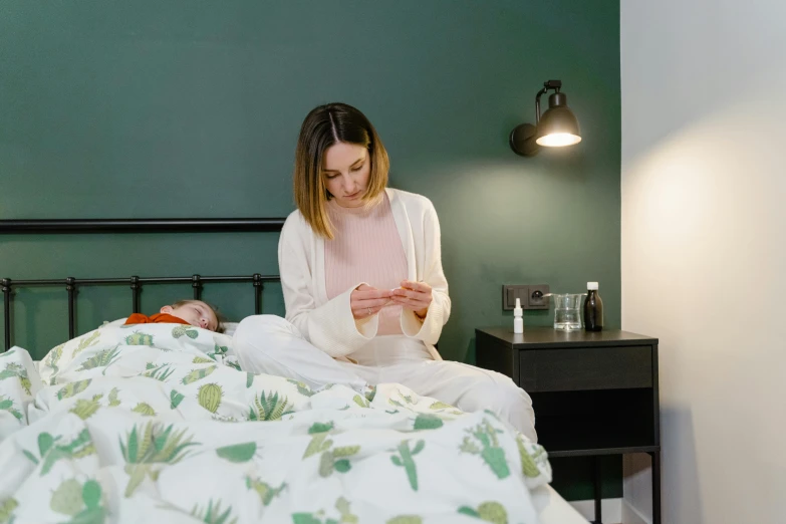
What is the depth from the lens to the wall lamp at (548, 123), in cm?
181.9
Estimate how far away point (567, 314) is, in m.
1.932
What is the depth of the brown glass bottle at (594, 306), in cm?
187.4
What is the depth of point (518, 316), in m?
1.833
